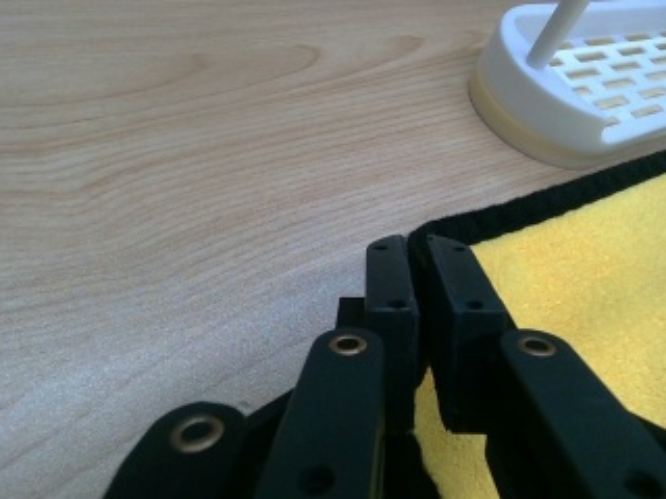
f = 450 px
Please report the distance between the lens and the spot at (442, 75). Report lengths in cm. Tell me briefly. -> Depth: 18.1 cm.
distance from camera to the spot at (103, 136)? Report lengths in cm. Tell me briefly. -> Estimated at 13.3 cm.
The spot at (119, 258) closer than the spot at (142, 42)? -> yes
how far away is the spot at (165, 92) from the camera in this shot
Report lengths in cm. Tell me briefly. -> 14.7 cm.
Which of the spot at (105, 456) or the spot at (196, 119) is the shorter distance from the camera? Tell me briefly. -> The spot at (105, 456), it seems.
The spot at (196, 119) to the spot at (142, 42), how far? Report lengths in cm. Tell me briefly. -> Straight line: 4.0 cm.
